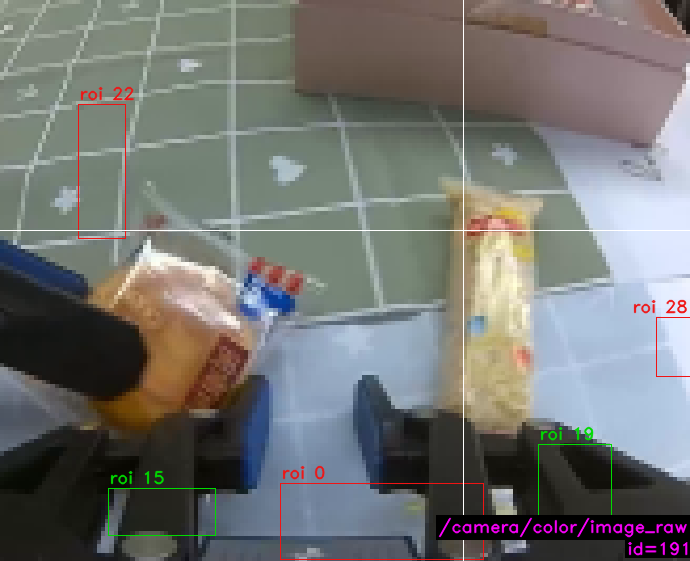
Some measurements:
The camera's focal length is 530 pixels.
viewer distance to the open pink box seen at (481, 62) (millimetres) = 236
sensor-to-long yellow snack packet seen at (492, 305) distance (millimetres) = 169
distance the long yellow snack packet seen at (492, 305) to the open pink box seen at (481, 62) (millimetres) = 132
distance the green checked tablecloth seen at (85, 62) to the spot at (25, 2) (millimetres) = 154
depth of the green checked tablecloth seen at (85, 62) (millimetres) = 282
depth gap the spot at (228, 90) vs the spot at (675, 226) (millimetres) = 40
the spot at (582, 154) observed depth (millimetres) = 245
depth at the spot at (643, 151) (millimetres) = 252
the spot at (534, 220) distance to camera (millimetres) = 217
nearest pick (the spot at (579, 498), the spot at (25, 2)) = spot at (579, 498)
